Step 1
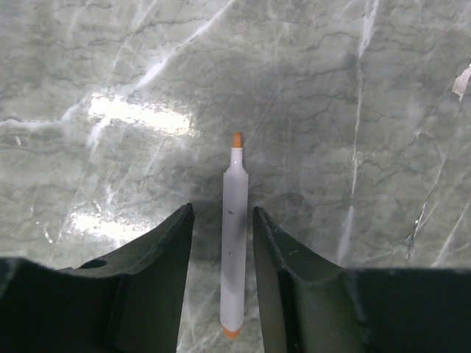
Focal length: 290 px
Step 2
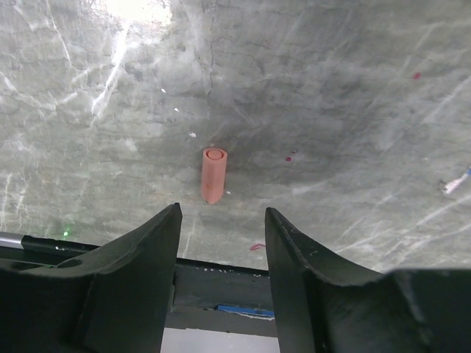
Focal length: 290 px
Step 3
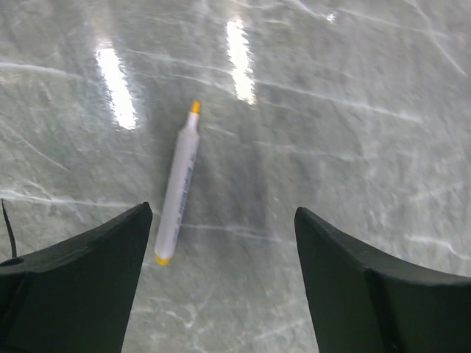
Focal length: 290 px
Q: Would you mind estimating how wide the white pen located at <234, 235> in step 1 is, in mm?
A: 13 mm, roughly.
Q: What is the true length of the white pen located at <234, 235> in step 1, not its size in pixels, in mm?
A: My estimate is 118 mm.
